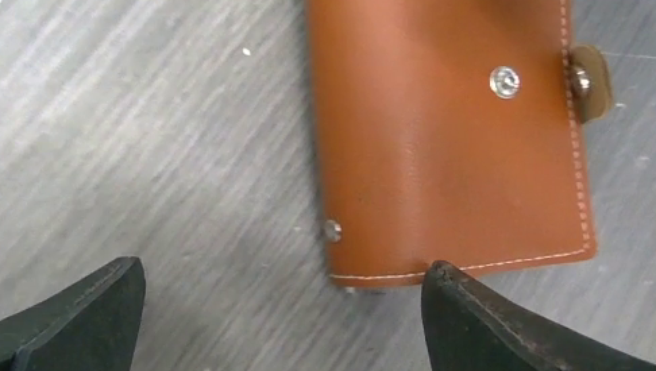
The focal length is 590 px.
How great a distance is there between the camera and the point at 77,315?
0.10 m

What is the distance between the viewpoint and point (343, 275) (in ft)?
0.54

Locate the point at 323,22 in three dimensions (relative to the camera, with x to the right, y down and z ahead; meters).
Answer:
(-0.002, -0.045, 0.163)

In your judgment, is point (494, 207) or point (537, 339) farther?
point (494, 207)

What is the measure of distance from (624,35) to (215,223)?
0.17 metres

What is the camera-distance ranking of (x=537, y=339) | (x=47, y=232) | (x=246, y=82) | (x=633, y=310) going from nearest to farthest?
(x=537, y=339) → (x=47, y=232) → (x=246, y=82) → (x=633, y=310)

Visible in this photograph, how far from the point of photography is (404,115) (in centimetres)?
15.7

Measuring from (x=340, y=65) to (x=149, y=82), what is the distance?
0.05 meters

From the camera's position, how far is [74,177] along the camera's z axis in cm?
15.0

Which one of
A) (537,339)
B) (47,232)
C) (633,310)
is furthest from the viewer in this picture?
(633,310)

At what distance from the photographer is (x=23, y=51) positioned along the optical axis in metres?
0.15

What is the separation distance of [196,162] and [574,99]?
10.9cm

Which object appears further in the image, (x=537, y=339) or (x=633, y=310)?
(x=633, y=310)

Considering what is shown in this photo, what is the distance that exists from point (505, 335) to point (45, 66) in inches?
5.06

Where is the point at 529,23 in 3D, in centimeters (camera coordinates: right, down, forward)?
(5.6, -4.5, 16.8)

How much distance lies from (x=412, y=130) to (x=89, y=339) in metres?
0.10

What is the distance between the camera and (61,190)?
149 millimetres

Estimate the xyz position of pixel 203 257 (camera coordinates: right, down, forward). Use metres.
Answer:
(-0.035, 0.020, 0.163)

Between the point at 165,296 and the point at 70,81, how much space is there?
0.06 m

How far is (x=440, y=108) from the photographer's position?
0.16m

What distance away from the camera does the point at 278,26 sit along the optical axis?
0.572 feet

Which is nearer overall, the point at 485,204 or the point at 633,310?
the point at 485,204

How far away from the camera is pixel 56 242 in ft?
0.49
